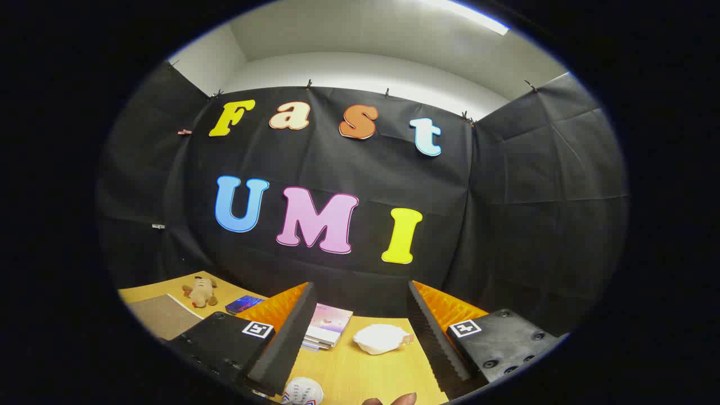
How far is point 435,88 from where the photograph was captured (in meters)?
1.044

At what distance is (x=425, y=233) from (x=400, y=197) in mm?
244

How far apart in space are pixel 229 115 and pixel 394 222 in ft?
4.446

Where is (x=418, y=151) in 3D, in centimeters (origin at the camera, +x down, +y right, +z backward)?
(-36.9, 29.1, -93.7)

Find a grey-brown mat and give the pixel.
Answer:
(163, 318)

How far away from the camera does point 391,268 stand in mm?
851

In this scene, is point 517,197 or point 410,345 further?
point 517,197

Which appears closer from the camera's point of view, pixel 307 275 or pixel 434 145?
pixel 307 275

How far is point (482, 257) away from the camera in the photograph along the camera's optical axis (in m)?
0.784

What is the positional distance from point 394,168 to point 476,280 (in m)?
0.805

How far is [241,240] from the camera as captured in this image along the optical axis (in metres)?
0.783

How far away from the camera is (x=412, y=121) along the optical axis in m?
0.953

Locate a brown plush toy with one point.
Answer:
[200, 292]

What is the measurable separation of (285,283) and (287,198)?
48.1cm

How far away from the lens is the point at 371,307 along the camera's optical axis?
0.814 meters

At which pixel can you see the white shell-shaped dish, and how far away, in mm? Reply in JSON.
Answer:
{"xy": [379, 338], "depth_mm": 406}

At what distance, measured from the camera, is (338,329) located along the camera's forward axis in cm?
45.9

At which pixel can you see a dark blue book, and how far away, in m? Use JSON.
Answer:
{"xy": [243, 304], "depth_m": 0.517}

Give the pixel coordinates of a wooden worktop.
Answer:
[360, 371]

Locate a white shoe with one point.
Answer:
[302,390]

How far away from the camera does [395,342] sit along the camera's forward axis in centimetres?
38.3

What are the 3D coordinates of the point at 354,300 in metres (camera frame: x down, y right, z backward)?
(0.510, -0.054, -0.808)
